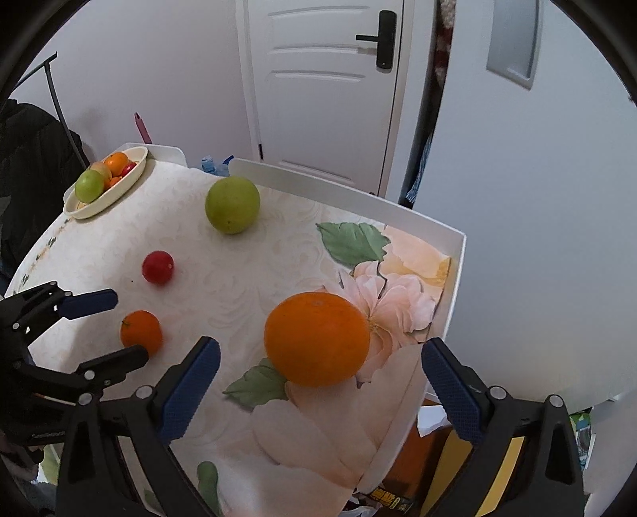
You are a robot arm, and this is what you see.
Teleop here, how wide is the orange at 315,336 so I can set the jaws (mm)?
57 millimeters.
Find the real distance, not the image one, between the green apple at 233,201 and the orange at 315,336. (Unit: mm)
139 millimeters.
